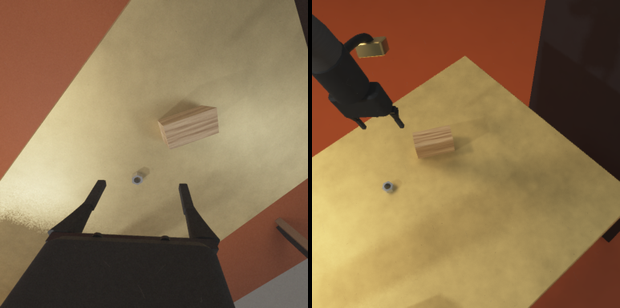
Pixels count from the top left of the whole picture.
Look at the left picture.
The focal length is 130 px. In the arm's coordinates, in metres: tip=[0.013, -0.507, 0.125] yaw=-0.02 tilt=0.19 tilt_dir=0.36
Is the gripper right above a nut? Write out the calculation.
Nut: pixel (137, 181)
Spot straight below the gripper: (137, 143)
Gap right in the picture ≈ -0.002 m
Gap up in the picture ≈ -0.074 m
Picture right, in the arm's axes = (cos(yaw), sin(yaw)) = (cos(-0.02), sin(-0.02)) = (1.000, -0.020)
Picture up, in the arm's axes = (-sin(yaw), cos(yaw)) = (0.020, 1.000)
Move = gap right * picture right + gap up * picture up = -0.002 * (1.000, -0.020) + (-0.074) * (0.020, 1.000) = (-0.003, -0.074) m
New position = tip + move = (0.013, -0.507) + (-0.003, -0.074) = (0.010, -0.581) m
Length of the move = sqrt((-0.003)^2 + (-0.074)^2) = 0.074 m
Lined up (within 0.02 m)? 0.074 >= 0.02, so no
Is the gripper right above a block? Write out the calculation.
Block: pixel (189, 126)
Spot straight below the gripper: (137, 143)
Gap right in the picture ≈ 0.070 m
Gap up in the picture ≈ 0.037 m
Picture right, in the arm's axes = (cos(yaw), sin(yaw)) = (cos(-0.02), sin(-0.02)) = (1.000, -0.020)
Picture up, in the arm's axes = (-sin(yaw), cos(yaw)) = (0.020, 1.000)
Move = gap right * picture right + gap up * picture up = 0.070 * (1.000, -0.020) + 0.037 * (0.020, 1.000) = (0.071, 0.036) m
New position = tip + move = (0.013, -0.507) + (0.071, 0.036) = (0.084, -0.471) m
Length of the move = sqrt(0.071^2 + 0.036^2) = 0.080 m
Lined up (within 0.02 m)? 0.080 >= 0.02, so no
